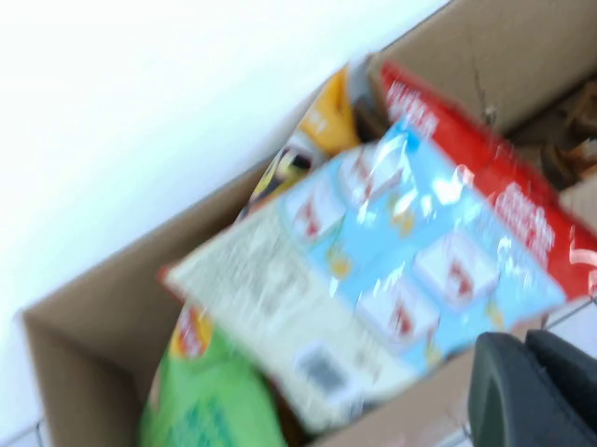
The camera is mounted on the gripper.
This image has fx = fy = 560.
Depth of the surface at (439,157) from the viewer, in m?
0.308
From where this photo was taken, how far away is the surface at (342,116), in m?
0.406
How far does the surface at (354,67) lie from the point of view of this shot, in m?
0.423
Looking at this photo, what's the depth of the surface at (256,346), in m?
0.345
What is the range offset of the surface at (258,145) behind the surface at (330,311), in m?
0.108
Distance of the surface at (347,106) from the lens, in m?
0.414
